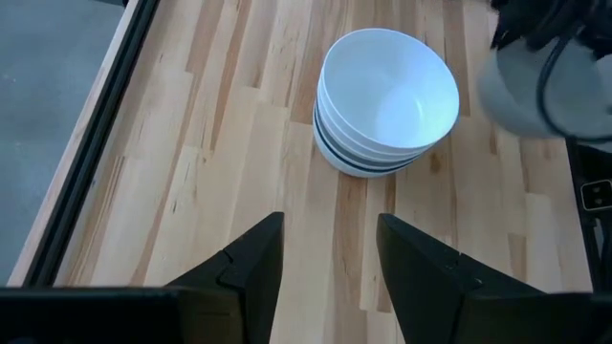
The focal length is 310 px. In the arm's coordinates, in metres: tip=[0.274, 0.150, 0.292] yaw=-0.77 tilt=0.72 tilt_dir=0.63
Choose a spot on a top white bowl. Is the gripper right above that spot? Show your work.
Top white bowl: at (389, 86)
Where the gripper would land: (281, 272)
Offset right in the picture ≈ 0.121 m
Offset up in the picture ≈ 0.215 m
Picture right, in the arm's axes = (cos(yaw), sin(yaw)) = (cos(-0.77), sin(-0.77)) = (0.718, -0.696)
Picture up, in the arm's axes = (-sin(yaw), cos(yaw)) = (0.696, 0.718)
Move = offset right × picture right + offset up × picture up = 0.121 × (0.718, -0.696) + 0.215 × (0.696, 0.718) = (0.237, 0.070) m
New position = tip + move = (0.274, 0.150) + (0.237, 0.070) = (0.511, 0.220) m
Length of the move = √(0.237² + 0.070²) = 0.247 m
Lined up (within 0.02 m)? 0.247 ≥ 0.02, so no
